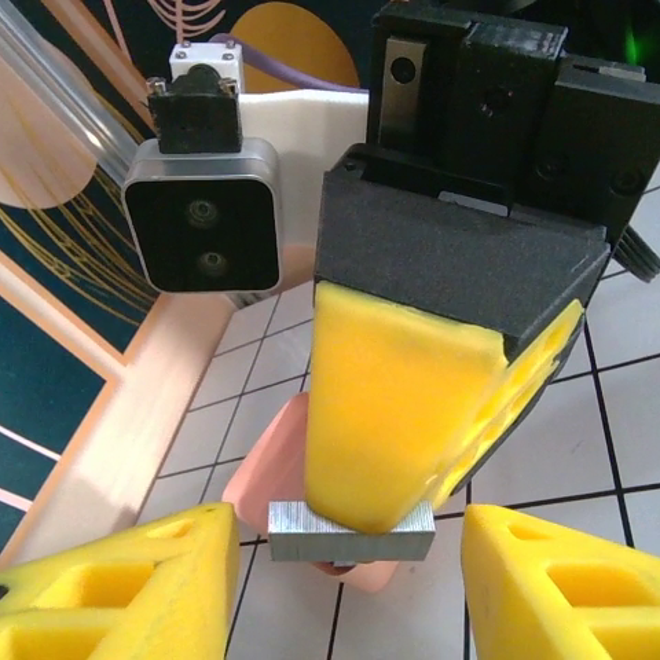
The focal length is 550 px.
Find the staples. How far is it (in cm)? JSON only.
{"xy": [351, 547], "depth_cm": 9.0}
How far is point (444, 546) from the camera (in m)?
0.375
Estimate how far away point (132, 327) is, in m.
0.700
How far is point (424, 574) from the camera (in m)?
0.370
